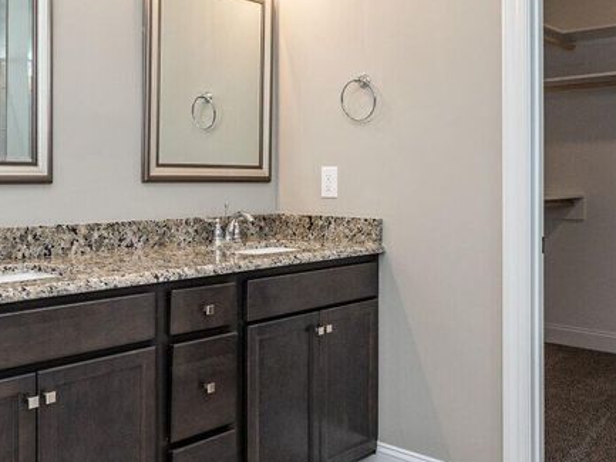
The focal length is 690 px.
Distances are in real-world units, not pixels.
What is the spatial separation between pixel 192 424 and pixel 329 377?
2.10ft

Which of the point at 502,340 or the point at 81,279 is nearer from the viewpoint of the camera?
the point at 81,279

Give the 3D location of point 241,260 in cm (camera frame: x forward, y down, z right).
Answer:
(216, 9, -21)

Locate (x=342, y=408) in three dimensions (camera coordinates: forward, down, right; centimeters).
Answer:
(259, 65, 12)

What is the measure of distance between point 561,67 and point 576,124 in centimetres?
40

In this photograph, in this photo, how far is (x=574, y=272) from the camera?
4750mm

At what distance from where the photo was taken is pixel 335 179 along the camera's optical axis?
288cm

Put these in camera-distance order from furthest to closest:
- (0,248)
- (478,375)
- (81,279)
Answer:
(478,375), (0,248), (81,279)

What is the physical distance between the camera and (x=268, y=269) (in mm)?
2244

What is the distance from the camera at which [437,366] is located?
2.61m

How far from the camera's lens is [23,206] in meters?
2.17

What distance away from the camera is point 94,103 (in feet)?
7.68

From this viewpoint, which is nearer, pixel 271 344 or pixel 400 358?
pixel 271 344

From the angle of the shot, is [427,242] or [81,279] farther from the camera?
[427,242]

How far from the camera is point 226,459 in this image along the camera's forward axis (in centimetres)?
214

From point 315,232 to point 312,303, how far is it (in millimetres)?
578

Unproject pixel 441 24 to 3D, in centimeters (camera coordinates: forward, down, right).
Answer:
(251, -75, 48)

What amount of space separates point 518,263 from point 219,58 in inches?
54.6

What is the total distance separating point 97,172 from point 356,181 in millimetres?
1021

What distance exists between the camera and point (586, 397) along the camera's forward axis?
374cm

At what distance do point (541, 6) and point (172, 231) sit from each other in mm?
1523

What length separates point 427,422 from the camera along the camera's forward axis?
2.64 meters

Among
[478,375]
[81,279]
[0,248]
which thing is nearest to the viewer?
[81,279]
